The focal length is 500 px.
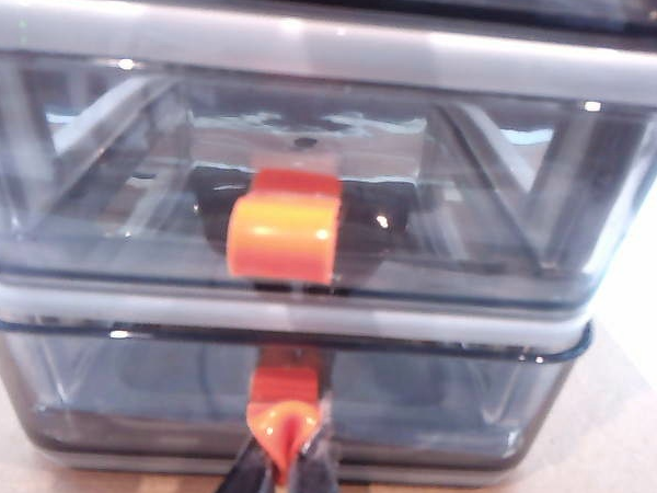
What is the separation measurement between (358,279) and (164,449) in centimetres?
6.6

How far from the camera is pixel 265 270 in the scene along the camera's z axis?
79mm

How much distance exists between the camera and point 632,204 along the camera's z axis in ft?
0.31

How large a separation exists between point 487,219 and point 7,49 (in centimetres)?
8.3

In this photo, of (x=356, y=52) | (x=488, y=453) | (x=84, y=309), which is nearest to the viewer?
(x=356, y=52)

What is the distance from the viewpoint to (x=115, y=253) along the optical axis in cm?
9.2

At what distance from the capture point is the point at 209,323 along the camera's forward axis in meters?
0.10

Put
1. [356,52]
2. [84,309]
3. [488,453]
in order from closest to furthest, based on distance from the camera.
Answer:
1. [356,52]
2. [84,309]
3. [488,453]

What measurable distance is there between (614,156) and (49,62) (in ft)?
0.30

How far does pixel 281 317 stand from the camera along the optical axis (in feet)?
0.33

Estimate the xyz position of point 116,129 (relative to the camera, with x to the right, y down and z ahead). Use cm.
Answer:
(-3.4, -1.9, 8.1)

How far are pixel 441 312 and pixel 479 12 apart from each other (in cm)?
5.6

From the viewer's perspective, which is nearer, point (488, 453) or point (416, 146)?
point (416, 146)

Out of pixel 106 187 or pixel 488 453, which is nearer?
pixel 106 187

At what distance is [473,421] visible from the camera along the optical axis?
12.3cm

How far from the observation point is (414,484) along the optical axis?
13.2cm

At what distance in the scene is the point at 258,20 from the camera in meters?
0.07

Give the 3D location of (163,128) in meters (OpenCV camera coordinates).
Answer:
(-0.027, -0.019, 0.081)

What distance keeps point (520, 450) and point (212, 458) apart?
3.08 inches

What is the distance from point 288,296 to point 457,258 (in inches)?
1.35

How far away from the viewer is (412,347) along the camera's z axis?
10.7 cm

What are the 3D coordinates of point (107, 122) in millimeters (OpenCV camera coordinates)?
(-35, -20, 80)

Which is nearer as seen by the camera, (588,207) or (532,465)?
(588,207)
